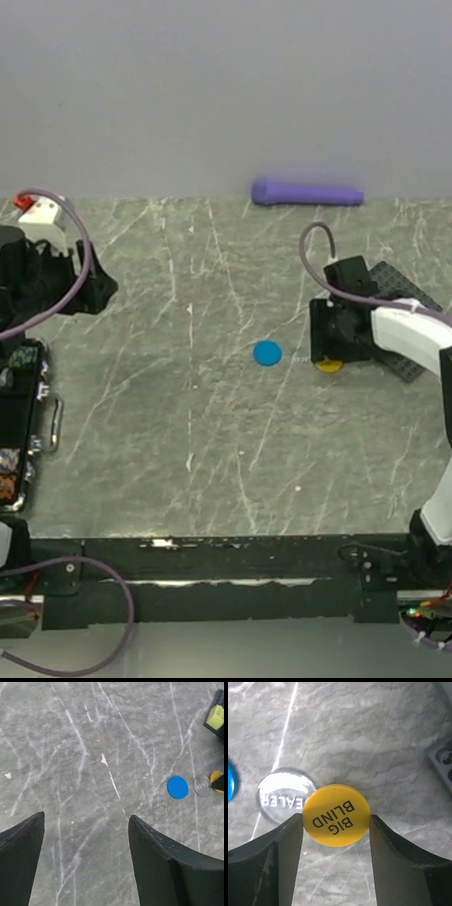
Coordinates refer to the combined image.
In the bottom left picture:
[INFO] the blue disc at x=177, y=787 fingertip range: 33.7 centimetres
